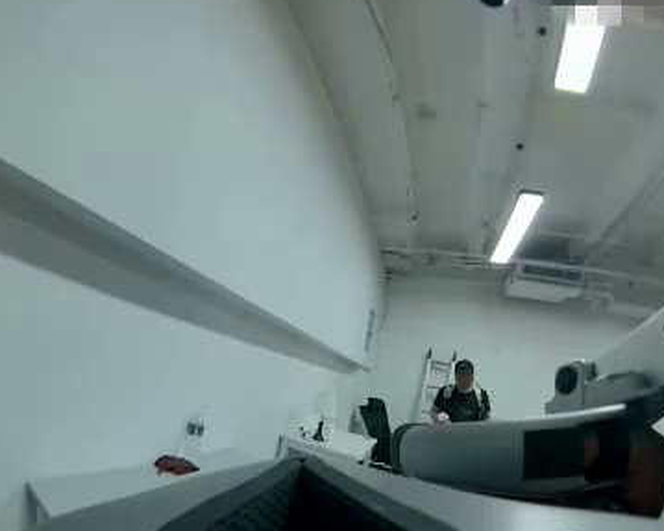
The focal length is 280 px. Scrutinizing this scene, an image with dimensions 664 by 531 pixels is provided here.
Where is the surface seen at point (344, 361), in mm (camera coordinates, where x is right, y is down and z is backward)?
(132, 866, -2438)

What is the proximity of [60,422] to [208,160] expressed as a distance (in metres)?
0.735

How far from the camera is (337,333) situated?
184.5cm

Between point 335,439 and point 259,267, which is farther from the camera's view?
point 335,439

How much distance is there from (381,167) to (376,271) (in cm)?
126.9

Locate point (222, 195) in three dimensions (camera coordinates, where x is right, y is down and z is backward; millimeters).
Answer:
(-294, -203, -743)

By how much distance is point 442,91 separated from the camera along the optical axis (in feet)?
5.212

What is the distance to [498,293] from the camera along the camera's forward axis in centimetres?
344.4

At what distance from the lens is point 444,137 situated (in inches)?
74.65

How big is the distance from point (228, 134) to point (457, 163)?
184.7 centimetres

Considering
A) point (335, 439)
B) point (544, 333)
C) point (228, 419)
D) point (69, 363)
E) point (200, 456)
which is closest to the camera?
point (69, 363)

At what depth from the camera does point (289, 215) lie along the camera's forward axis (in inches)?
44.18

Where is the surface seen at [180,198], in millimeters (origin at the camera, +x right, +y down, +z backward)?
(-344, -167, -599)

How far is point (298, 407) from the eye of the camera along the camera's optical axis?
1606 mm

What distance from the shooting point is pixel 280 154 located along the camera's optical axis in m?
1.025

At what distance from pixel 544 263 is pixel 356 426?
2.783 m

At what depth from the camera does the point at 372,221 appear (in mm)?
2688

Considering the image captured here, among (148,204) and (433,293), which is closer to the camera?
(148,204)

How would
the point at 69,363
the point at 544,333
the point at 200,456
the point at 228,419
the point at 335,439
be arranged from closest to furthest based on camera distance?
1. the point at 69,363
2. the point at 200,456
3. the point at 228,419
4. the point at 335,439
5. the point at 544,333

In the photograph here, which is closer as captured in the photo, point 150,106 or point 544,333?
point 150,106

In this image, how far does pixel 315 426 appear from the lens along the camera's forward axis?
1.699 metres

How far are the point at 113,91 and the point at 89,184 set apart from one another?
0.607 ft

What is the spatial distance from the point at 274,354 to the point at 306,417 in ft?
2.440
